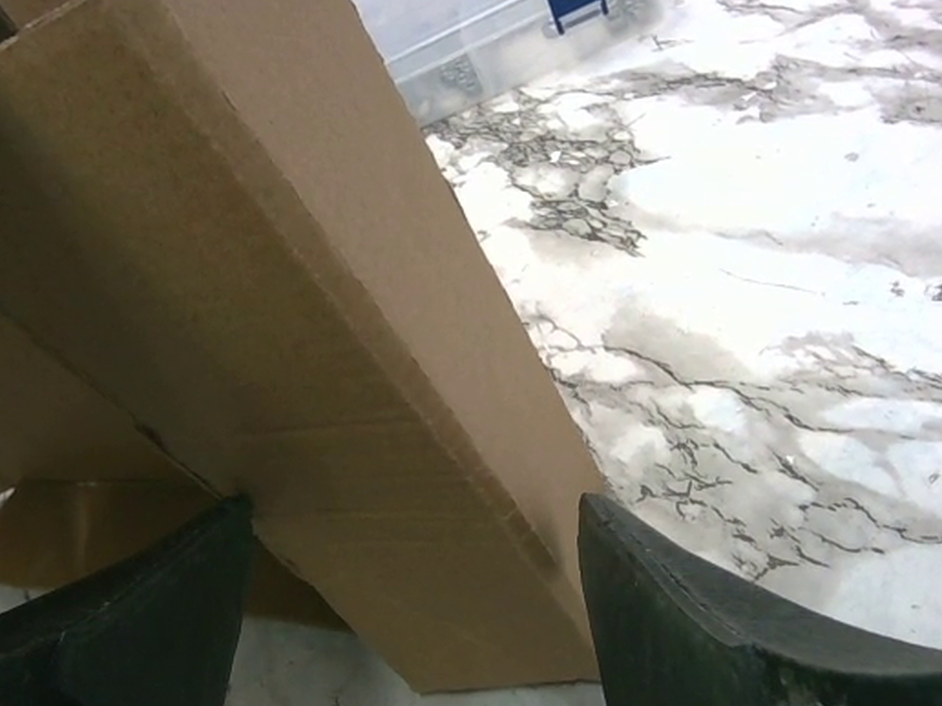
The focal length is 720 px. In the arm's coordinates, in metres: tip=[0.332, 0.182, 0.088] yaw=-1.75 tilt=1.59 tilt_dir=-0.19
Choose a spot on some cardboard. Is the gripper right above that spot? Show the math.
Cardboard: at (192, 190)
Spot straight below the gripper: (412, 509)
Offset right in the image ≈ 0.007 m (measured in the arm's xy plane; from this camera angle, the point appears left of the landing spot)
Offset up in the image ≈ -0.002 m
Image right, in the arm's axes = (cos(yaw), sin(yaw)) = (cos(-1.75), sin(-1.75)) = (-0.178, -0.984)
Image up, in the arm's axes = (-sin(yaw), cos(yaw)) = (0.984, -0.178)
Move = offset right * image right + offset up * image up = 0.007 * (-0.178, -0.984) + (-0.002) * (0.984, -0.178) = (-0.003, -0.007) m
New position = tip + move = (0.332, 0.182) + (-0.003, -0.007) = (0.329, 0.175) m
Length of the move = sqrt((-0.003)^2 + (-0.007)^2) = 0.008 m
Lined up (within 0.02 m)? 0.008 < 0.02, so yes
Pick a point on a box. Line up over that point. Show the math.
Box: at (460, 37)
Spot straight below the gripper: (412, 509)
Offset right in the image ≈ 0.008 m
Offset up in the image ≈ 0.315 m
Image right, in the arm's axes = (cos(yaw), sin(yaw)) = (cos(-1.75), sin(-1.75)) = (-0.178, -0.984)
Image up, in the arm's axes = (-sin(yaw), cos(yaw)) = (0.984, -0.178)
Move = offset right * image right + offset up * image up = 0.008 * (-0.178, -0.984) + 0.315 * (0.984, -0.178) = (0.309, -0.064) m
New position = tip + move = (0.332, 0.182) + (0.309, -0.064) = (0.641, 0.118) m
Length of the move = sqrt(0.309^2 + (-0.064)^2) = 0.316 m
Lined up to begin with (within 0.02 m)? 0.316 >= 0.02, so no
